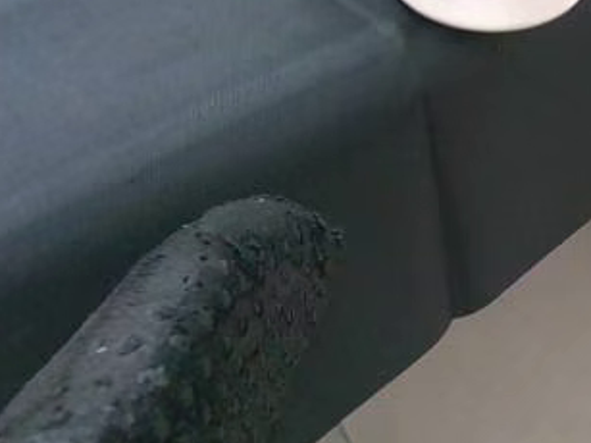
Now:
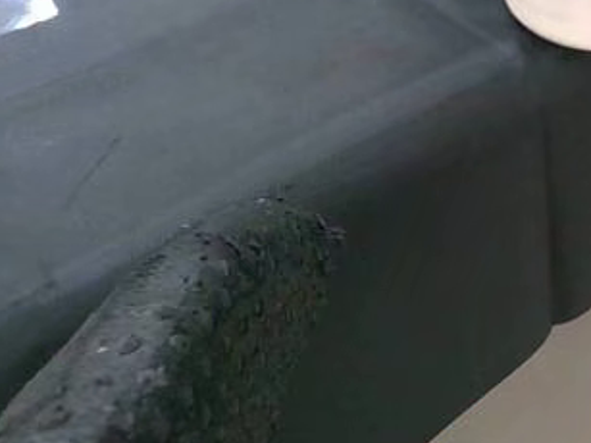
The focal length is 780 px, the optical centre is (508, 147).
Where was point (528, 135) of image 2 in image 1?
[410, 120]
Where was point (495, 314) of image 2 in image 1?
[382, 307]
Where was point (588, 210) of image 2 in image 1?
[480, 198]
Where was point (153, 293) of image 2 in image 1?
on the gripper
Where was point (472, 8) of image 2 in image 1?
out of view
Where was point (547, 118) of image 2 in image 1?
[430, 102]
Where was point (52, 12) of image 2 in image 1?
out of view
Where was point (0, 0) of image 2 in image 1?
out of view
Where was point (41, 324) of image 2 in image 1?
out of view
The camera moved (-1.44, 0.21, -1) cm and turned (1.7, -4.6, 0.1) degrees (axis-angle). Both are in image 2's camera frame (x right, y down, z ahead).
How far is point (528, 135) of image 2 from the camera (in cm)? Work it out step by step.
Match in image 1: (410, 120)
Lens distortion: small
Corrected for the turn = (410, 120) rotated by (-1.7, 4.6, -0.1) degrees = (473, 143)
Disparity in x = 473 - 528 = -55 px
Pixels from centre = 473 - 508 = -35 px
Depth = (focal length * move right - pixels from centre * move ahead) / disparity = (780 * (-1.44) - (-35) * (-1)) / (-55) = (-1123.2 - 35) / (-55) = -1158.2 / (-55) = 21.1 cm
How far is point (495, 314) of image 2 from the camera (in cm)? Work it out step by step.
Match in image 1: (382, 307)
Lens distortion: small
Corrected for the turn = (382, 307) rotated by (-1.7, 4.6, -0.1) degrees = (445, 330)
Disparity in x = 445 - 495 = -50 px
Pixels from centre = 445 - 508 = -63 px
Depth = (focal length * move right - pixels from centre * move ahead) / disparity = (780 * (-1.44) - (-63) * (-1)) / (-50) = (-1123.2 - 63) / (-50) = -1186.2 / (-50) = 23.7 cm
